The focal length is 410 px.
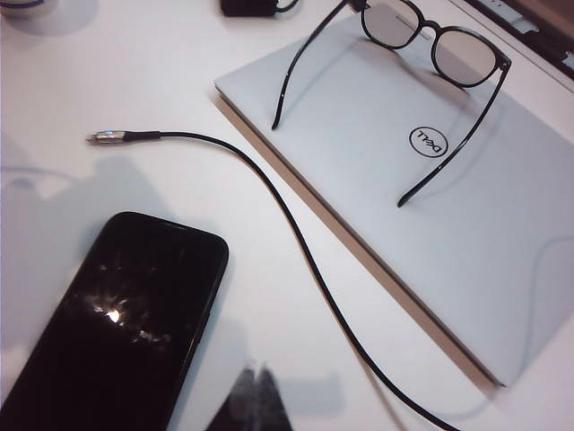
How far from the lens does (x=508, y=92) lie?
383 millimetres

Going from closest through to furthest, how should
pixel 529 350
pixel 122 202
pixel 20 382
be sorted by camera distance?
pixel 20 382, pixel 529 350, pixel 122 202

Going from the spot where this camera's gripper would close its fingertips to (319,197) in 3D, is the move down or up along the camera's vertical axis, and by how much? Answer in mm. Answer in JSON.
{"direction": "up", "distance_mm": 49}

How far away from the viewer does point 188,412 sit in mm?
221

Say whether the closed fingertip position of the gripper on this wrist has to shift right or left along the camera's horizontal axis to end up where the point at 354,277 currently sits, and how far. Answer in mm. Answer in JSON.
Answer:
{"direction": "right", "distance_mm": 51}

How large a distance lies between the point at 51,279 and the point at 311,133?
0.663 feet

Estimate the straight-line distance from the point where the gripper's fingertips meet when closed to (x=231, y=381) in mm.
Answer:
149

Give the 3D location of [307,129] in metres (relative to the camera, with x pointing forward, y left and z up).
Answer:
(0.317, -0.012, 0.066)

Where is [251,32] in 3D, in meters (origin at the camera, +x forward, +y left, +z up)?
(0.386, 0.038, 0.171)

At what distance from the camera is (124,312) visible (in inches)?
9.14

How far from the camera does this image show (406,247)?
0.28 meters

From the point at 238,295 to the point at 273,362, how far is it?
0.149 feet

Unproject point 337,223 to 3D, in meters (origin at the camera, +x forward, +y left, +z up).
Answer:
(0.292, -0.033, -0.006)

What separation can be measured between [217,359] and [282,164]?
14.8cm

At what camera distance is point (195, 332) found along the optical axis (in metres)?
0.23

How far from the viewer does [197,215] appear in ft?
0.93

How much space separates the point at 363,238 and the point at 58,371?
192mm

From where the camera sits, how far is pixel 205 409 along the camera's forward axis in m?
0.22

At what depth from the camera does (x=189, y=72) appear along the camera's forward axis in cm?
35.0

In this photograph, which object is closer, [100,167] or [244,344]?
[244,344]

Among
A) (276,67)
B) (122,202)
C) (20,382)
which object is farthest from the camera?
(276,67)

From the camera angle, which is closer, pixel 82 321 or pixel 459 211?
pixel 82 321

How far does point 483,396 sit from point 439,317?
0.05 metres

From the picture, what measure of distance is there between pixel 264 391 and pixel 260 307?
0.157ft

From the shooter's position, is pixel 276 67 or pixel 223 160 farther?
pixel 276 67

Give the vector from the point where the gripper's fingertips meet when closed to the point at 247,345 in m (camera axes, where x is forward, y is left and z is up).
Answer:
(0.146, 0.017, -0.040)

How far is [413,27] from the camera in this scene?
391 mm
